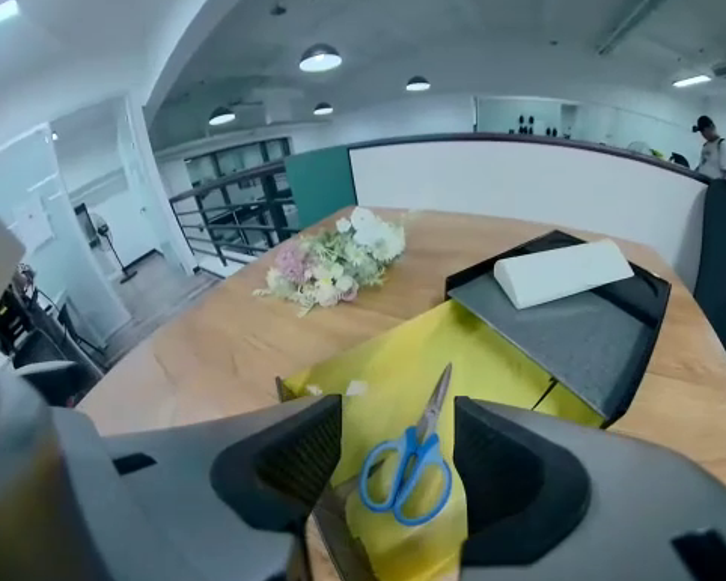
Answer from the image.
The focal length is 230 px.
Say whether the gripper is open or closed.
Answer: The gripper is open.
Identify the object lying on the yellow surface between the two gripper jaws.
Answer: It is a pair of scissors with blue handles.
how far away is the white block at (561, 271) from the camera in this shot
Answer: 18.3 centimetres
Tell me the distance from the viewpoint to the point at (508, 355).
Answer: 21.6 centimetres
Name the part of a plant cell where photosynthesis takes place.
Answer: The chloroplast
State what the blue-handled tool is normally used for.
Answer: Cutting paper or similar materials
